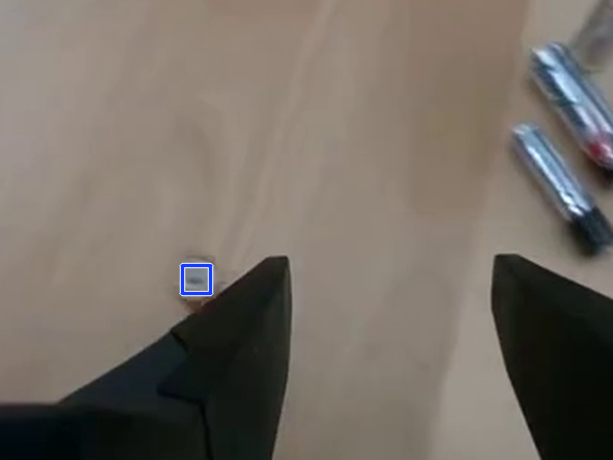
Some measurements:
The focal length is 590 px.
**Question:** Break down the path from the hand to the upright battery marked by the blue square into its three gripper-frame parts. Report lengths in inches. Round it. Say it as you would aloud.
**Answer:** Left: two inches; down: one inch; forward: two inches.

